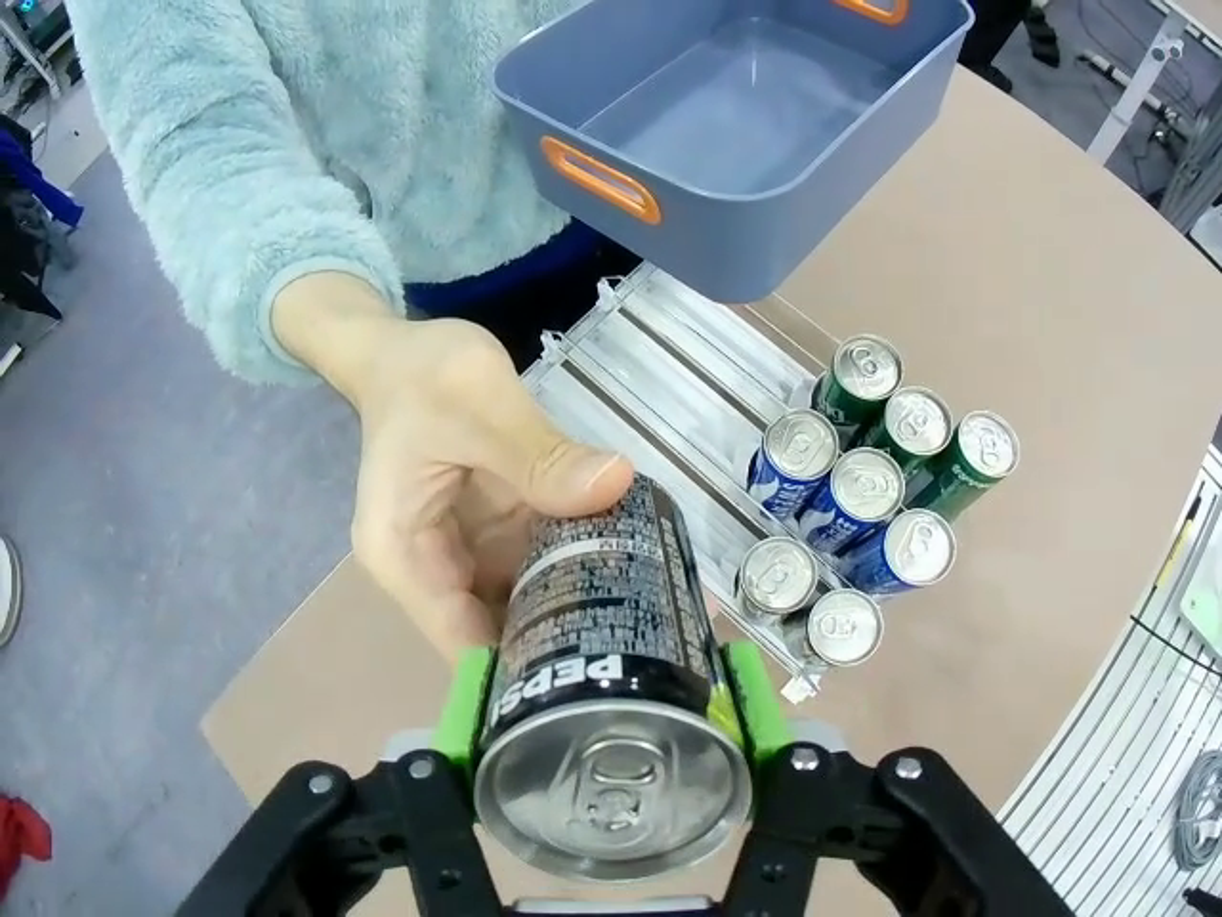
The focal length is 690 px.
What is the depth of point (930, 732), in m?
0.515
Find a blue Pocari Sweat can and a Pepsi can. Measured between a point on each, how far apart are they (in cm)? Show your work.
Blue Pocari Sweat can: at (795, 457), depth ≈ 45.4 cm
Pepsi can: at (909, 554), depth ≈ 42.3 cm
Offset across the image ≈ 9.7 cm
Depth offset = 45.4 - 42.3 = 3.1 cm
Total distance = √(offset across the image² + depth offset²) = √(9.7² + 3.1²) = 10.2 cm
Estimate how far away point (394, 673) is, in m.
0.573
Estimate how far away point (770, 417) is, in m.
0.600
